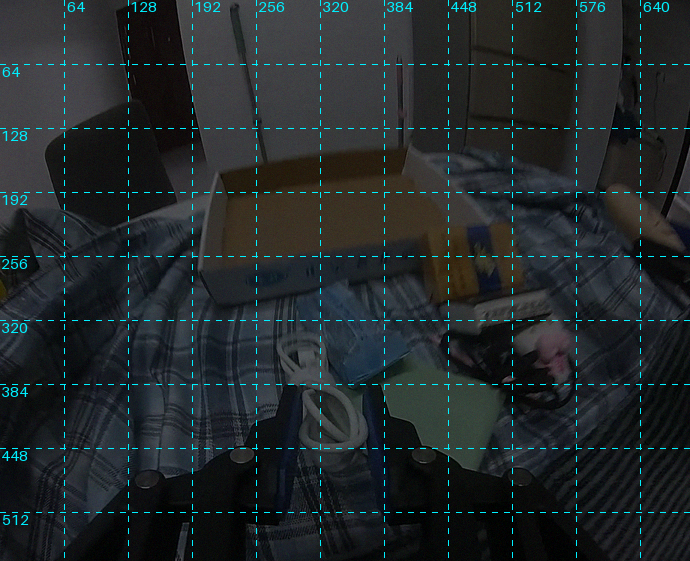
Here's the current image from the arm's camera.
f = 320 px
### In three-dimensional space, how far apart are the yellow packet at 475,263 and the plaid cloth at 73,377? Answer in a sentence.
In the real scene, the yellow packet at 475,263 and the plaid cloth at 73,377 are separated by 0.334 m, point to point.

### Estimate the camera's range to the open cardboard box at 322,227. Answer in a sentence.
In this image, the depth of the open cardboard box at 322,227 is roughly 0.323 m.

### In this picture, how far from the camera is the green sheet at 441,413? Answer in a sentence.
From where the picture was taken, the green sheet at 441,413 is about 0.165 m away.

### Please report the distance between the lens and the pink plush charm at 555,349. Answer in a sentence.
The pink plush charm at 555,349 has a depth from the camera of 0.174 m.

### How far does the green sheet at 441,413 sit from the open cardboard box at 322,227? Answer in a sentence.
The actual distance between the open cardboard box at 322,227 and the green sheet at 441,413 is close to 0.219 m.

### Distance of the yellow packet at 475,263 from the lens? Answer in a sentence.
Looking through the camera, the yellow packet at 475,263 is about 0.231 m away.

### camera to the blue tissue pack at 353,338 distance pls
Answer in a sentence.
Looking through the camera, the blue tissue pack at 353,338 is about 0.182 m away.

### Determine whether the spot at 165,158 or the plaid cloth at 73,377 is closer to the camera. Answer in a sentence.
Checking the spot at 165,158 against the plaid cloth at 73,377, the one with less depth is the plaid cloth at 73,377.

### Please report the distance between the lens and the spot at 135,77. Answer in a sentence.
By my estimate, the spot at 135,77 is 2.622 m from the camera.

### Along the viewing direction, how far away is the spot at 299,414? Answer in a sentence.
The spot at 299,414 sits 0.103 m from the camera.

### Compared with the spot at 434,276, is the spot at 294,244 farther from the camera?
yes

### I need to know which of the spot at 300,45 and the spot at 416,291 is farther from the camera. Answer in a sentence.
Of the spot at 300,45 and the spot at 416,291, the one with the larger depth is the spot at 300,45.

